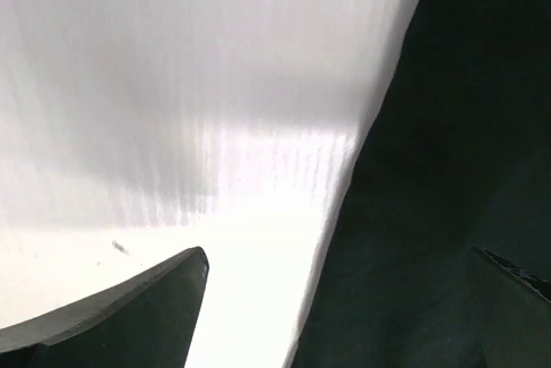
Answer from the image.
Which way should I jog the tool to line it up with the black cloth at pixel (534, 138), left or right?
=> right
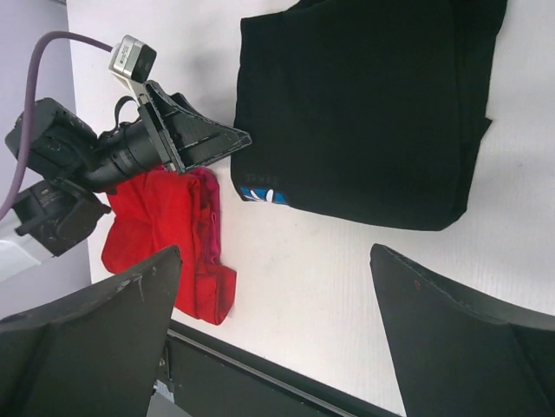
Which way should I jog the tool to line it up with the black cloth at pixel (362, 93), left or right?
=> right
